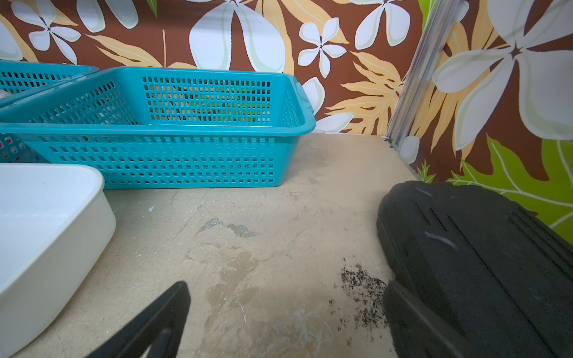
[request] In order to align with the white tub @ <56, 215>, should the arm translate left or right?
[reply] Left for the white tub @ <56, 215>.
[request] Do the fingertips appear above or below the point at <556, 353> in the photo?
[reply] In the photo, the fingertips are above the point at <556, 353>.
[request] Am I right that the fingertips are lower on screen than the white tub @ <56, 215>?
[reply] Yes.
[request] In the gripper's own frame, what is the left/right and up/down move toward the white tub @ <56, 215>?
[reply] The gripper should go 26.4 centimetres left and 5.1 centimetres down.
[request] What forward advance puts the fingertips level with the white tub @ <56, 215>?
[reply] Close to 12.4 centimetres.
